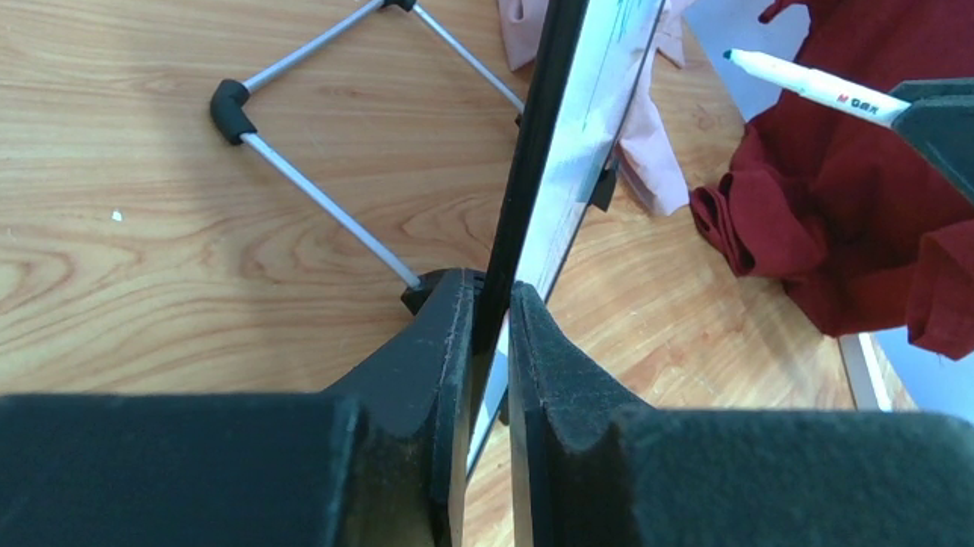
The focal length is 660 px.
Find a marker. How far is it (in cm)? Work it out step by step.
Pixel: (825, 91)
Endpoints: (724, 52), (898, 115)
Apparent span = √((898 - 724)² + (115 - 52)²) = 185 px
Actual span ≈ 6.3 cm
Depth = focal length × actual span / apparent span = 660 × 6.3 / 185 = 22.5 cm
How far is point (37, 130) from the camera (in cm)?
18.4
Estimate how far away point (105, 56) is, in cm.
21.1
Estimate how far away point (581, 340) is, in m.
0.326
